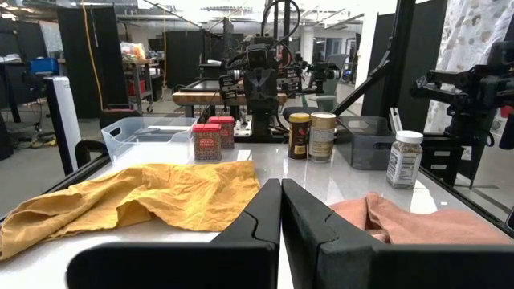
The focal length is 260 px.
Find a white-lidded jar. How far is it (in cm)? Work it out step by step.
Location: (405, 155)
Endpoints: (399, 188), (410, 130)
Apparent size = √((410 − 399)² + (188 − 130)²) = 59 px
Real size ≈ 11.3 cm
Distance = focal length × real size / apparent size = 260 × 11.3 / 59 = 49.8 cm
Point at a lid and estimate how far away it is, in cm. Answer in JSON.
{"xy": [409, 136], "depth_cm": 46.9}
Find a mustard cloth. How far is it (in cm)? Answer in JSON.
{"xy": [197, 196], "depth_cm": 45.5}
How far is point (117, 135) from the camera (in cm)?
62.9
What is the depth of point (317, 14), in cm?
384.4
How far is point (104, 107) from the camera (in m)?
3.565
